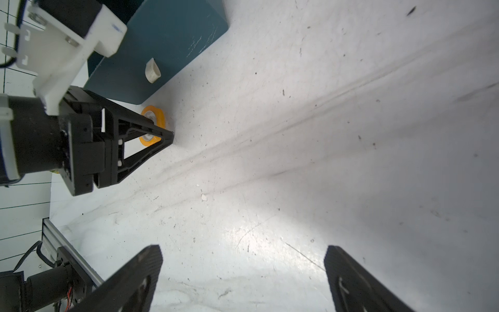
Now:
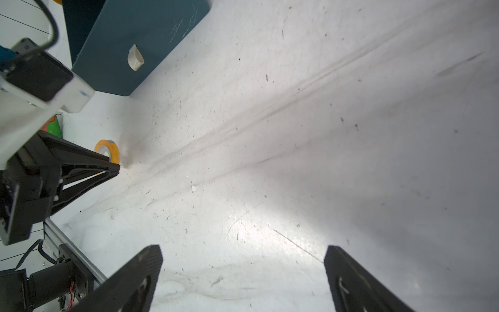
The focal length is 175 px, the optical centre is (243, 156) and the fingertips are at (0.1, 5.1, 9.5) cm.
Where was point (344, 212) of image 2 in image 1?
[360, 228]
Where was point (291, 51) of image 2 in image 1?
[309, 68]
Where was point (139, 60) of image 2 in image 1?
[156, 73]
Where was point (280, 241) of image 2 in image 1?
[293, 255]
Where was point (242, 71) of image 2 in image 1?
[258, 84]
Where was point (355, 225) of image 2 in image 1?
[371, 241]
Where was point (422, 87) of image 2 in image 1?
[440, 110]
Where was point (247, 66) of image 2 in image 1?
[263, 80]
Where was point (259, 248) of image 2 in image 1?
[270, 262]
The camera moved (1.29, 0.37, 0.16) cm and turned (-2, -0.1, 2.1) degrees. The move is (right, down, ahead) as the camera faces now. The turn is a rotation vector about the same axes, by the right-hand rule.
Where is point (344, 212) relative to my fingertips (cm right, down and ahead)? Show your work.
Match in image 1: (360, 228)
Lens distortion: small
Corrected for the turn = (360, 228) rotated by (2, 0.1, -2.1) degrees = (361, 217)
Disparity in x = 361 - 344 = 17 px
Pixels from centre = 361 - 243 = 118 px
Depth = (focal length × move right - pixels from centre × move ahead) / disparity = (175 × 1.29 - 118 × 0.16) / 17 = (225.75 - 18.88) / 17 = 206.87 / 17 = 12.2 cm
Right of the camera ≈ 7.1 cm
Down from the camera ≈ 3.6 cm
Offset = (right, down, depth) - fingertips = (7.1, 3.6, 12.2) - (0.1, 5.1, 9.5) = (7.0, -1.5, 2.7) cm
If I closed now, would that point be between the fingertips? no
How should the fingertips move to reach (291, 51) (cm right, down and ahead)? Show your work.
Match in image 1: (309, 68)
Lens distortion: small
Corrected for the turn = (309, 68) rotated by (2, 0.1, -2.1) degrees = (307, 58)
Disparity in x = 307 - 291 = 16 px
Pixels from centre = 307 - 243 = 64 px
Depth = (focal length × move right - pixels from centre × move ahead) / disparity = (175 × 1.29 - 64 × 0.16) / 16 = (225.75 - 10.24) / 16 = 215.51 / 16 = 13.5 cm
Right of the camera ≈ 3.7 cm
Down from the camera ≈ -7.5 cm
Offset = (right, down, depth) - fingertips = (3.7, -7.5, 13.5) - (0.1, 5.1, 9.5) = (3.6, -12.6, 4.0) cm
If I closed now, would that point be between the fingertips? no
